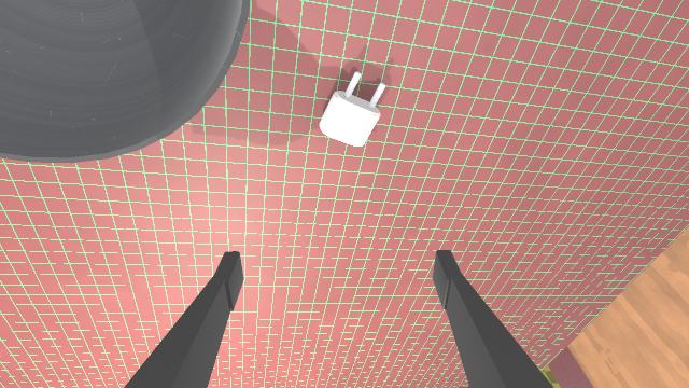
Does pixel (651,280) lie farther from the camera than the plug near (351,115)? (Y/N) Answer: Y
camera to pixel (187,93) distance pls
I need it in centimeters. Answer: Roughly 18.1cm
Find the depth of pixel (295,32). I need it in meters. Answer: Roughly 0.226m
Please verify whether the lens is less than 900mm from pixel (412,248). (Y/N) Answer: Y
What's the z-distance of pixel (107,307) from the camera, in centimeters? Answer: Roughly 36.0cm
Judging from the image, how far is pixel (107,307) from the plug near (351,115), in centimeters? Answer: Roughly 31.5cm
